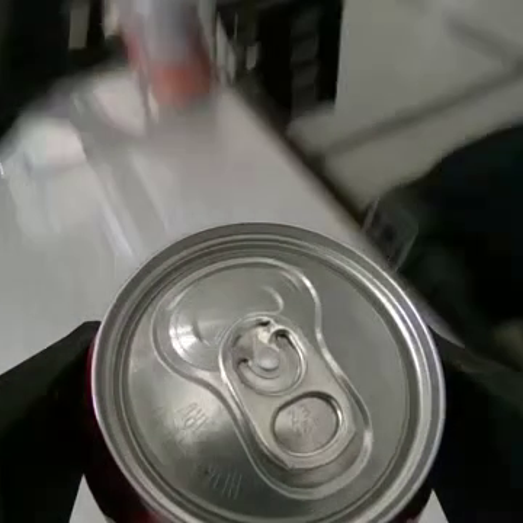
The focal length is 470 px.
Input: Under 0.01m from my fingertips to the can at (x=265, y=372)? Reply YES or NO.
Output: NO
